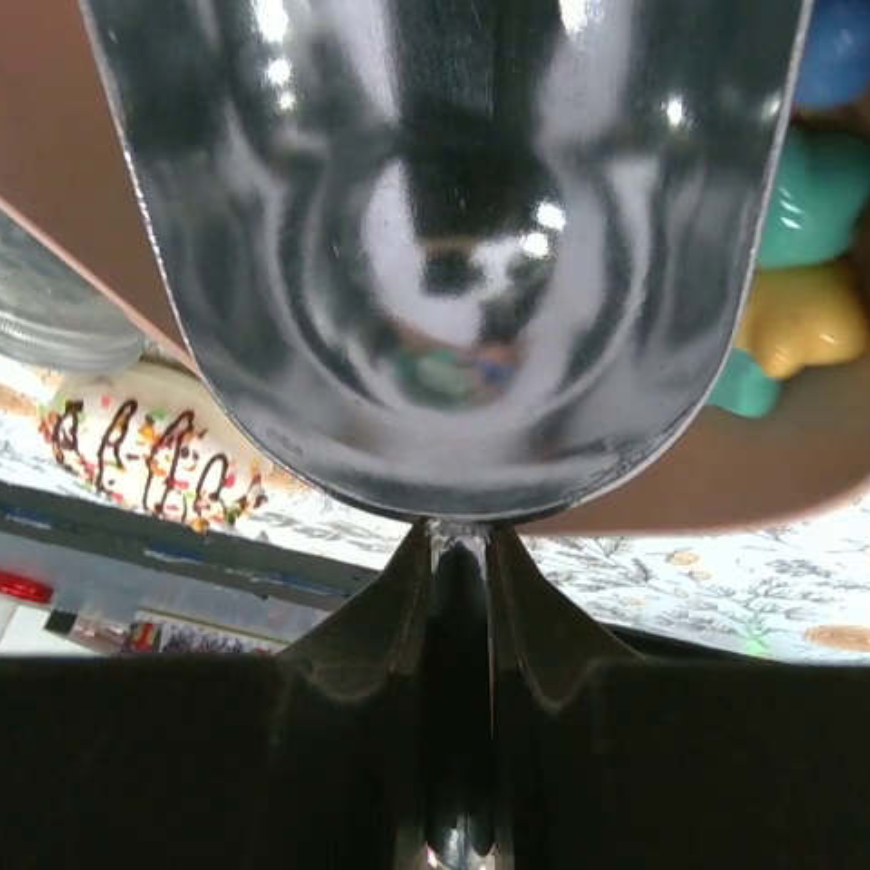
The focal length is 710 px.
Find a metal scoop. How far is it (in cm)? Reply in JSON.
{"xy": [454, 227], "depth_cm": 8.4}
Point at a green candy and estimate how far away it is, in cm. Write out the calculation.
Location: (827, 171)
Edges: (807, 265), (836, 132)
Span in the image = √((836 - 807)² + (265 - 132)²) = 136 px
Physical span ≈ 2.0 cm
Distance = focal length × physical span / span in the image = 710 × 2.0 / 136 = 10.4 cm
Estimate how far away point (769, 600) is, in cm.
29.0
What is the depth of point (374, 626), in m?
0.089
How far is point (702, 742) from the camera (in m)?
0.031
